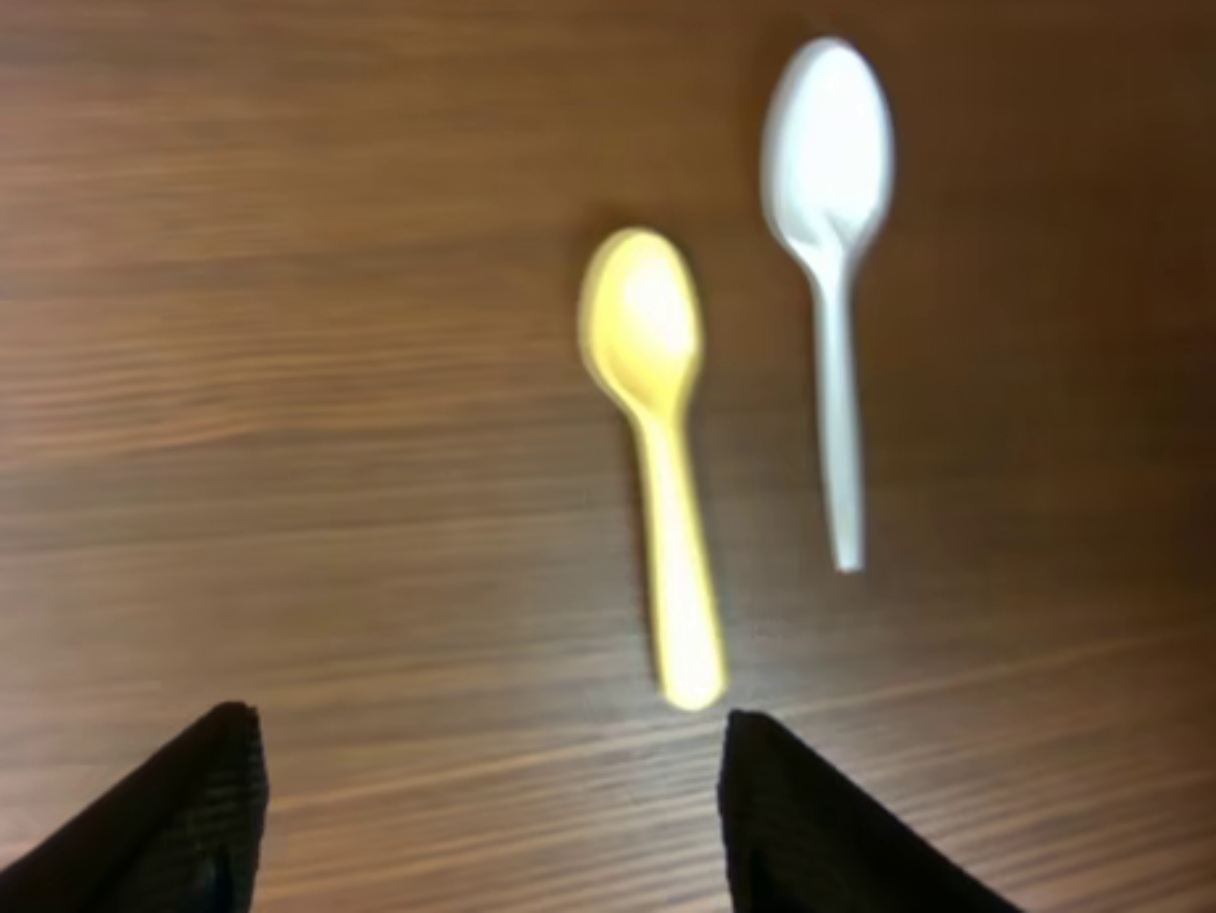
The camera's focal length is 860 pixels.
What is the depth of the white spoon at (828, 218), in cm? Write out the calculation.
Physical size ≈ 14.3 cm
Edge pixels: (828, 38), (828, 500)
Size in the image = 500 − 38 = 462 px
Depth = focal length × physical size ÷ size in the image = 860 × 14.3 ÷ 462 = 26.6 cm
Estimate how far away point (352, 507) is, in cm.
25.7
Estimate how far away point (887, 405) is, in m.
0.285
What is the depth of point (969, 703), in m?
0.319
